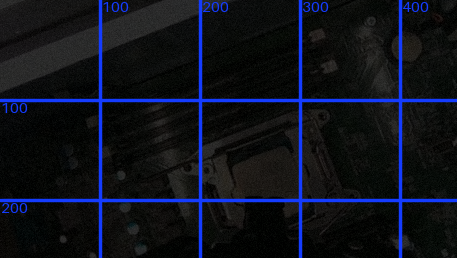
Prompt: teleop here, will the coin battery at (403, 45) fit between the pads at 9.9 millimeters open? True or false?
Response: False

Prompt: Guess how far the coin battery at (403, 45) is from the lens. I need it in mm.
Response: Seen from the camera, the coin battery at (403, 45) lies at a depth of 226 millimeters.

